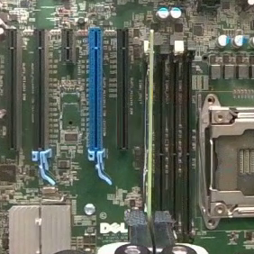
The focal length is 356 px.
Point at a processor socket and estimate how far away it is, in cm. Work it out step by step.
Pixel: (248, 158)
Opposite edges: (249, 108), (249, 217)
Apparent size = 217 - 108 = 109 px
Real size ≈ 8.3 cm
Distance from the camera = focal length · real size / apparent size = 356 · 8.3 / 109 = 27.1 cm
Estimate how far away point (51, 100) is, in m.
0.268
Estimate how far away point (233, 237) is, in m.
0.272
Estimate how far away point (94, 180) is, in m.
0.269
